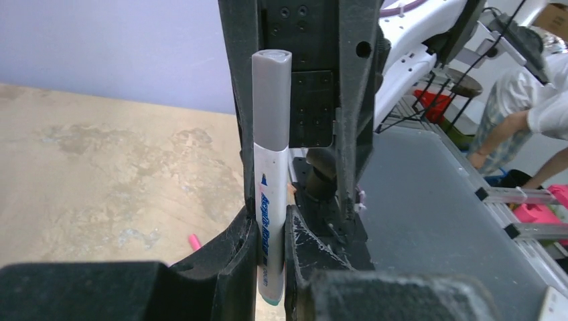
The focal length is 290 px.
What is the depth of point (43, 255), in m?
0.370
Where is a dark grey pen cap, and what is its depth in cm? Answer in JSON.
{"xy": [270, 60], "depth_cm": 8.3}
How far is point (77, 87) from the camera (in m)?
0.632
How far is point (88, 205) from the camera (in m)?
0.437
